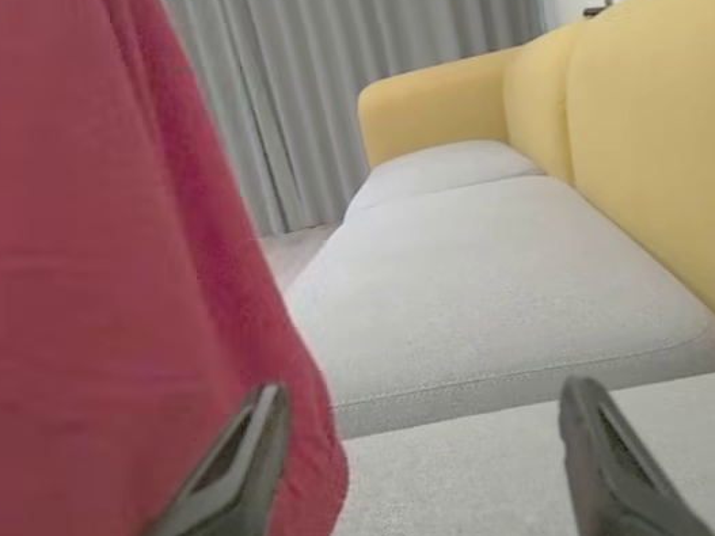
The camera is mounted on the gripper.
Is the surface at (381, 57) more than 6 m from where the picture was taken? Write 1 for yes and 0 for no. 0
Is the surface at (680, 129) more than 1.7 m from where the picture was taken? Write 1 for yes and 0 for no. 0
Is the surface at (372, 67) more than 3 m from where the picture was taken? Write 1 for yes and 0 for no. 1
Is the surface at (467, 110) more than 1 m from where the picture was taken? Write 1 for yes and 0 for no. 1
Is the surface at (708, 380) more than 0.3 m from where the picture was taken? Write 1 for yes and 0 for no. 1
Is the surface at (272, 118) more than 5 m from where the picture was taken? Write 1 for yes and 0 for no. 0
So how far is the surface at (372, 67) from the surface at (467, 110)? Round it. 1.0 m.
